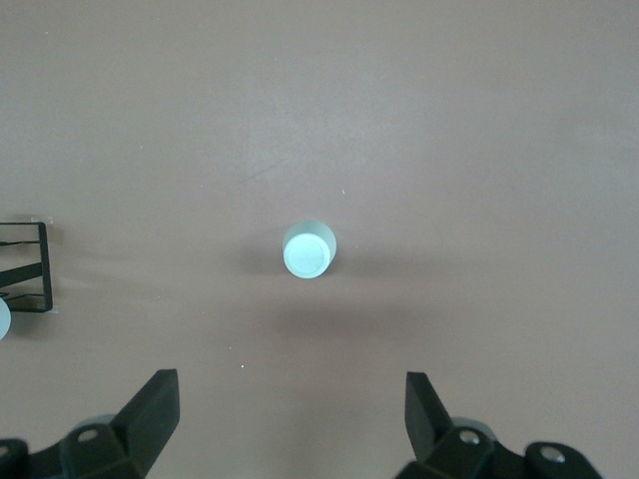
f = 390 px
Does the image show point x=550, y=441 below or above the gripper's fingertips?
Point x=550, y=441 appears below the gripper's fingertips in the image.
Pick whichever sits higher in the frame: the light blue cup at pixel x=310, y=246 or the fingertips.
The light blue cup at pixel x=310, y=246 is higher in the frame.
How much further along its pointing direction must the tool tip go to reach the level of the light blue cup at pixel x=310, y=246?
I'd say 0.30 meters.
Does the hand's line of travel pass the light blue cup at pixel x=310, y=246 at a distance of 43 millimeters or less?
Yes
